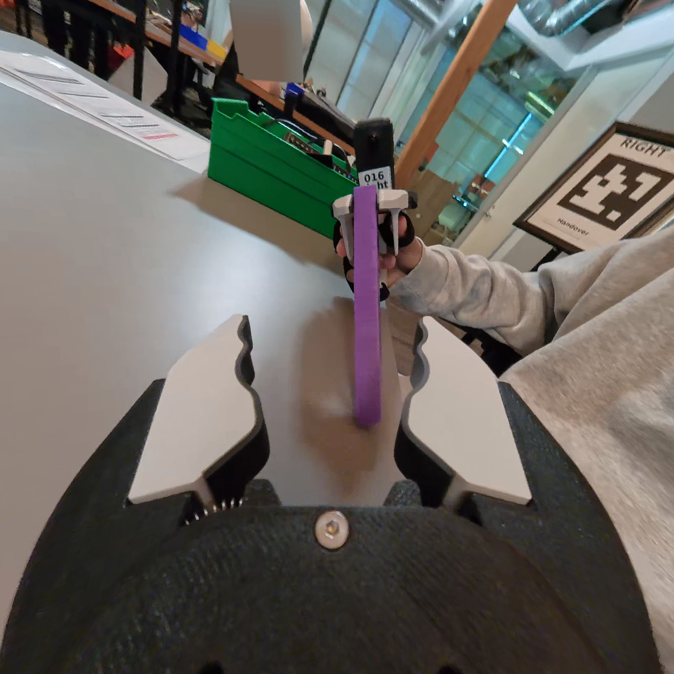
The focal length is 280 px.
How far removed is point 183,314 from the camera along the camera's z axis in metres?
0.222

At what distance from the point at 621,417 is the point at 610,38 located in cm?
444.4

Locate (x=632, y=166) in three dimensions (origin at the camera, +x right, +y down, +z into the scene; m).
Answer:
(0.697, -0.403, 0.668)

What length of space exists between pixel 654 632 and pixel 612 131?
0.998 m

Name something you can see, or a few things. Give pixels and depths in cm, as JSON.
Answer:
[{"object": "paper sheet", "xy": [91, 102], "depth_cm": 44.3}, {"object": "framed marker sign", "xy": [612, 189], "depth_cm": 68.1}, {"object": "grey table", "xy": [109, 255], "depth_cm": 22.9}, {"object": "grey sleeve", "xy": [510, 291], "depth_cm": 41.4}, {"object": "green bin", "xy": [270, 171], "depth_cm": 44.4}]

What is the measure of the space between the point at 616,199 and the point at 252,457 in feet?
3.221

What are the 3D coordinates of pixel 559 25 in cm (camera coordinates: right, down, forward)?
(212.1, -298.0, 270.2)

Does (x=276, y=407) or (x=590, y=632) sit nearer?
(x=590, y=632)

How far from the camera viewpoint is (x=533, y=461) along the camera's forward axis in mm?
65

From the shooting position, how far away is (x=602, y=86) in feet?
8.717

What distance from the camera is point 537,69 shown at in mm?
3836

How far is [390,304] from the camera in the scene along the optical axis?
234.3cm

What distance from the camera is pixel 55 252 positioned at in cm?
20.6

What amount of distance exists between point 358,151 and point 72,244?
296 mm

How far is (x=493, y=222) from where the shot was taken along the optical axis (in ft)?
11.147

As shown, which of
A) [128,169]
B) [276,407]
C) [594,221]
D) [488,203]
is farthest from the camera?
[488,203]

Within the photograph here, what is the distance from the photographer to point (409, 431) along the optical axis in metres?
0.072

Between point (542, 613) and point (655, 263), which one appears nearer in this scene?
point (542, 613)
